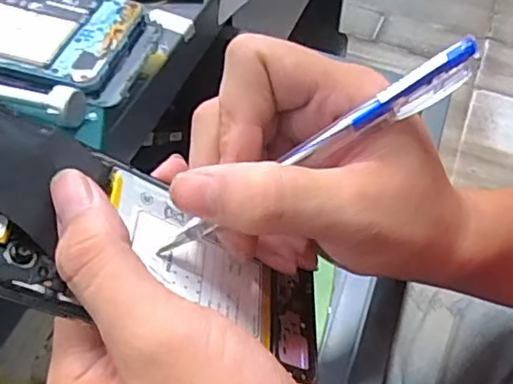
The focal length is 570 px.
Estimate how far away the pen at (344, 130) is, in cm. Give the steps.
Opposite edges: (160, 257), (479, 49)
Physical span parallel to the image plane ~ 14.0 cm
Span in the image = sqrt((479 - 160)**2 + (257 - 49)**2) = 381 px
Distance from the camera = focal length * physical span / span in the image = 570 * 14.0 / 381 = 20.9 cm
